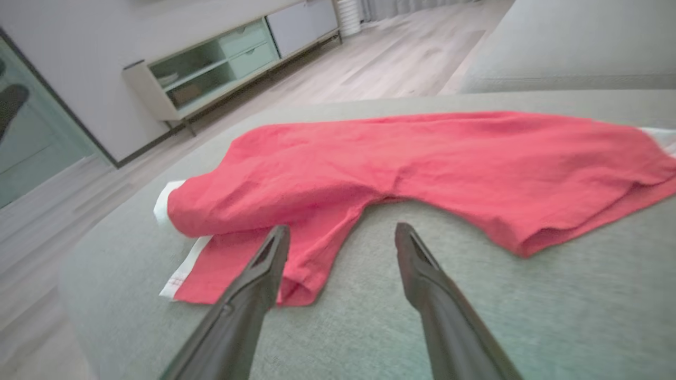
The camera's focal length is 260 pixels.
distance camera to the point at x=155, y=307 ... 22.4 cm
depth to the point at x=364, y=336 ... 15.0 cm
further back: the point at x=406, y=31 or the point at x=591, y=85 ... The point at x=406, y=31
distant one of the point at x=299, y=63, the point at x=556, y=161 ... The point at x=299, y=63
